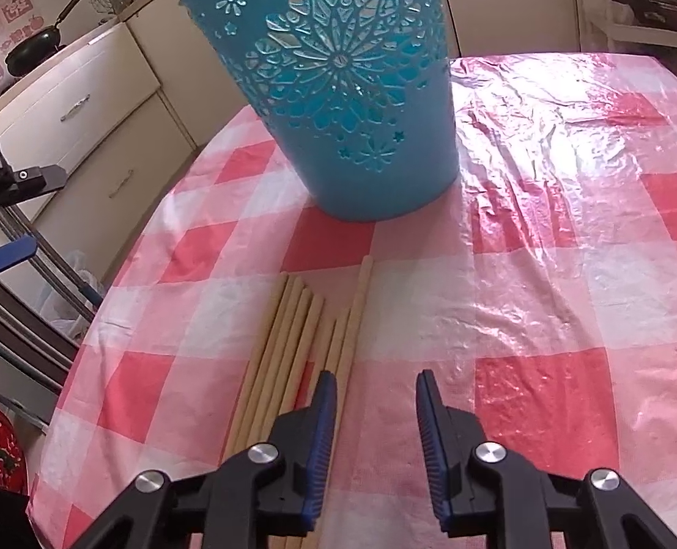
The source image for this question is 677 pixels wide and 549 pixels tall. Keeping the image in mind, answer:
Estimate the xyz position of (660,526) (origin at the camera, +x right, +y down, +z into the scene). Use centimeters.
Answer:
(6.1, 4.9, 3.9)

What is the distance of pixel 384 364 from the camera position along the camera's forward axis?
16.2cm

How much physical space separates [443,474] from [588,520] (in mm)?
35

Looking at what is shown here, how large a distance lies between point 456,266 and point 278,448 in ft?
0.437

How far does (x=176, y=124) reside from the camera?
4.995 ft

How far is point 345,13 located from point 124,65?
1531 millimetres

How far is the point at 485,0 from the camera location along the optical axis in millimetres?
862

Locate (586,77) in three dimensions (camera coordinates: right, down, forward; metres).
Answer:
(0.221, -0.187, 0.256)

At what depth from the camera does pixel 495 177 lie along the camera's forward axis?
213 millimetres

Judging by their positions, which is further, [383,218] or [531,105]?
[531,105]

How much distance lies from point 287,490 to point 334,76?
15.8cm

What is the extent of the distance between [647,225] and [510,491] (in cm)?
17.4

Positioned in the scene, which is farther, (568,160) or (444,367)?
(568,160)

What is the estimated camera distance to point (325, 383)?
4.49 inches

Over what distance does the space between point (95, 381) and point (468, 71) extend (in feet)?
1.385

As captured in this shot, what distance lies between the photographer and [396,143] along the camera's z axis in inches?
7.25

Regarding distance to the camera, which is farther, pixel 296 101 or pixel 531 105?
pixel 531 105

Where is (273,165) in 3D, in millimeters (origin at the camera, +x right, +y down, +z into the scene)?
(-58, -95, 317)

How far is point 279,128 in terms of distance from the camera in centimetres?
19.0

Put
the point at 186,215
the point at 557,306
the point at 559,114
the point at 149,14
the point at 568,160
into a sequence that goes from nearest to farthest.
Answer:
the point at 557,306 < the point at 568,160 < the point at 559,114 < the point at 186,215 < the point at 149,14

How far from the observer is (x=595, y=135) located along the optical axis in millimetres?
206

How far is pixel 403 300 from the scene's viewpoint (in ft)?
0.591

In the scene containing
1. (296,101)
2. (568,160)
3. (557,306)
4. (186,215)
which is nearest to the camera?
(557,306)
